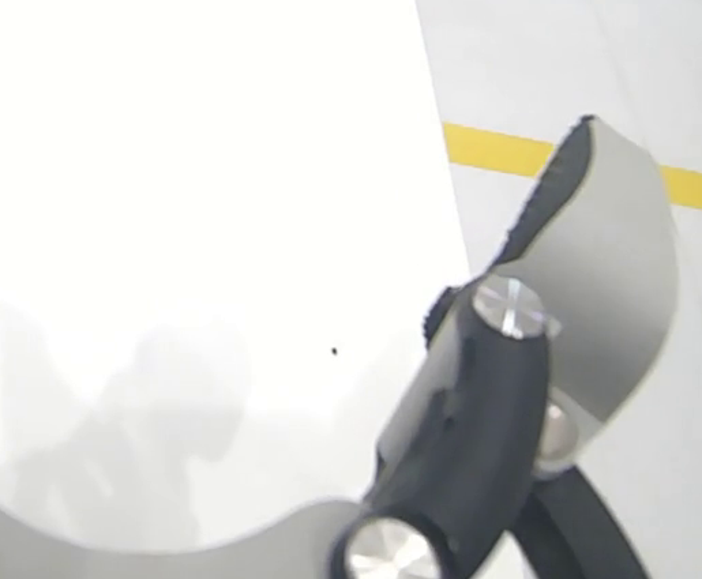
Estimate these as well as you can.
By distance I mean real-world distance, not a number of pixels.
How far is point [386, 361] located from point [83, 119]?

Around 135 millimeters

Estimate the camera's range to point [699, 113].

Around 1712 millimeters

distance from camera to point [529, 299]?

Around 93 millimeters

Using depth, how far is point [49, 259] from point [243, 194]?

Around 74 millimeters

Does point [49, 259] lie farther from the camera than point [386, 361]?

No

Point [143, 271] — depth?

Around 213 millimeters

Is the gap between the camera and point [243, 194] smaller than 400 millimeters?

Yes

